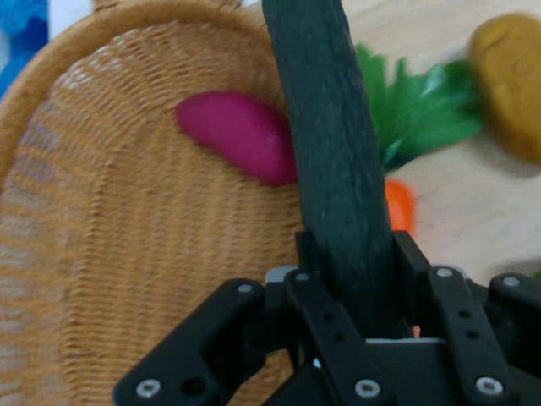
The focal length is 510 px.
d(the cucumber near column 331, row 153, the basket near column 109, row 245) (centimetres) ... 25
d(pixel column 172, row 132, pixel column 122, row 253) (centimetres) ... 10
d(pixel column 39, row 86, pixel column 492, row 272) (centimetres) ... 31
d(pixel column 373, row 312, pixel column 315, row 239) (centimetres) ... 3
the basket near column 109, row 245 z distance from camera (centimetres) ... 38
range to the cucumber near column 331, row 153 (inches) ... 7
